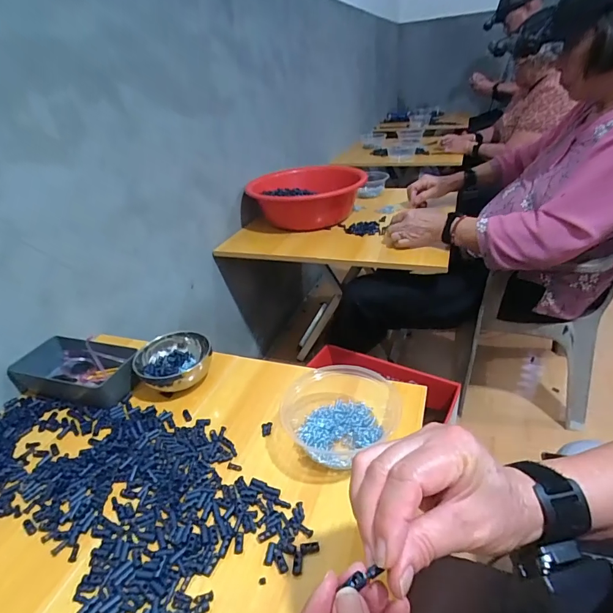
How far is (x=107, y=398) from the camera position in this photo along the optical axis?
0.56 metres

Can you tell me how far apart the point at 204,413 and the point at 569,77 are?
906mm

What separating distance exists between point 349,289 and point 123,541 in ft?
2.22

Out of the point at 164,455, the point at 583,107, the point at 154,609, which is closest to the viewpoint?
the point at 154,609

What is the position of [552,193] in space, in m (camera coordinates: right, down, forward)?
(0.496, -0.227, 0.784)

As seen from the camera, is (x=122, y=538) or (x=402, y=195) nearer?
(x=122, y=538)

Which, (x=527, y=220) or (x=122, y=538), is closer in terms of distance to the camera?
(x=122, y=538)

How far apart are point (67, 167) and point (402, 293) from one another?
0.69 m

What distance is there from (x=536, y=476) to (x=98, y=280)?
0.74 metres

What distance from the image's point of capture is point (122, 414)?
1.771ft

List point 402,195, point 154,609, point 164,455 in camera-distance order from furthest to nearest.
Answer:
point 402,195
point 164,455
point 154,609

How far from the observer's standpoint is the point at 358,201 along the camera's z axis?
1.24 meters

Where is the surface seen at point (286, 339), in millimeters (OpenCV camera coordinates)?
(-79, 129, 1508)

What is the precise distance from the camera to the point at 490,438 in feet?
3.42

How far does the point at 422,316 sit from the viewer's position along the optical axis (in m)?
0.92

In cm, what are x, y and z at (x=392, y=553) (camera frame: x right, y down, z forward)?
(4.7, 13.5, 21.4)

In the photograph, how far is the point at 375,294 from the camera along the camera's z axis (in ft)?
2.96

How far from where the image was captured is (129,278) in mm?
804

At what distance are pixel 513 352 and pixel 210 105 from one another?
47.57 inches

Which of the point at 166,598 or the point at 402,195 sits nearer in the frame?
the point at 166,598

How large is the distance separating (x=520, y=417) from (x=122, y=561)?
3.423 ft

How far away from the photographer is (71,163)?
0.65m

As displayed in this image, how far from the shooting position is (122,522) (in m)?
0.41
